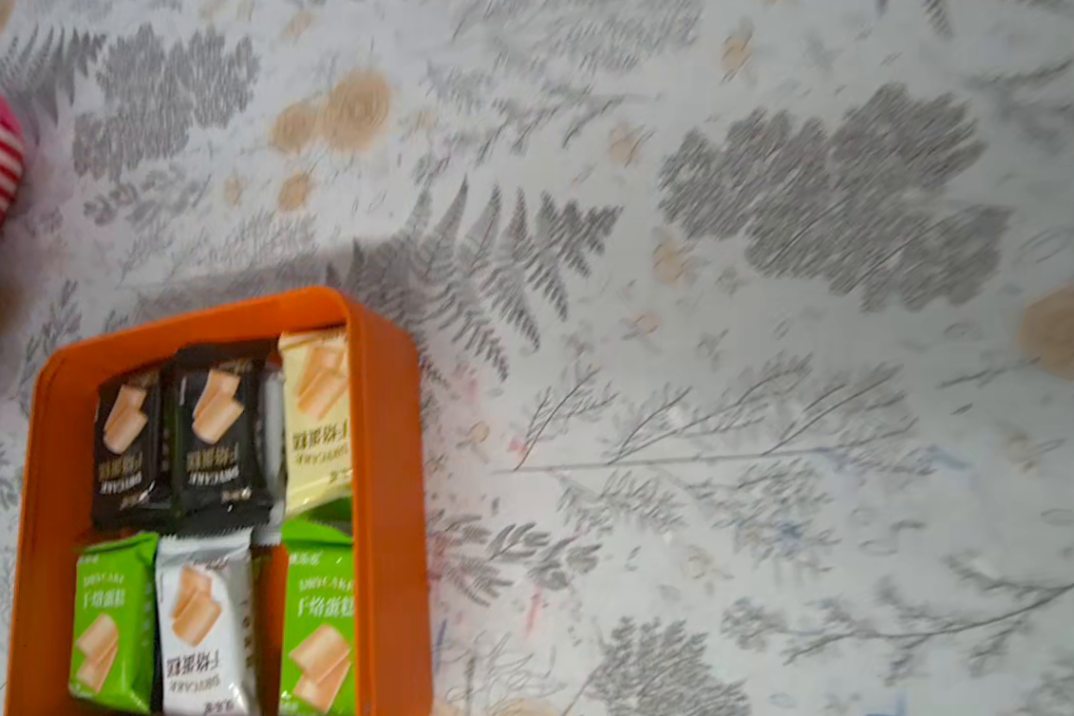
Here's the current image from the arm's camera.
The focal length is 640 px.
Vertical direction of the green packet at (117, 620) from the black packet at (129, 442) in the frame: down
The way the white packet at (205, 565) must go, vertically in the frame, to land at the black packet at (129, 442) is up.
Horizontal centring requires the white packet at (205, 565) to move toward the right.
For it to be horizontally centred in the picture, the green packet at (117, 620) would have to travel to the right.
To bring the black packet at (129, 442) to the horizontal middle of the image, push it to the right.
